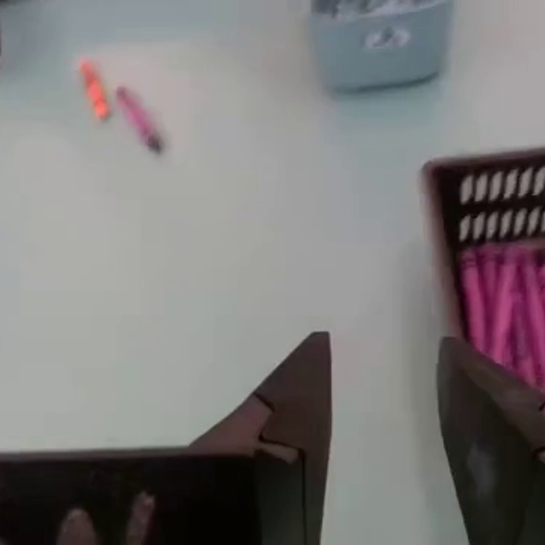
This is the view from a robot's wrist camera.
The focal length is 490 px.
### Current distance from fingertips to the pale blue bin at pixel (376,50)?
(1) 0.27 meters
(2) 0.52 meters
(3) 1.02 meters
1

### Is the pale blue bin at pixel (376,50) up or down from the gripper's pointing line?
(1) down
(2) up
2

